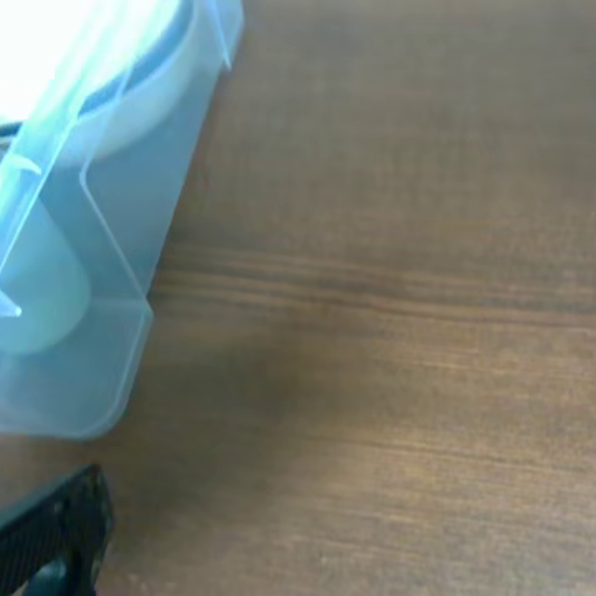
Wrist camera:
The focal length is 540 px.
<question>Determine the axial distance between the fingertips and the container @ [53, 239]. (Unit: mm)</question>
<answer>166 mm.</answer>
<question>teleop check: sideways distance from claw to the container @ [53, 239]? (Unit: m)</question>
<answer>Left: 0.148 m.</answer>
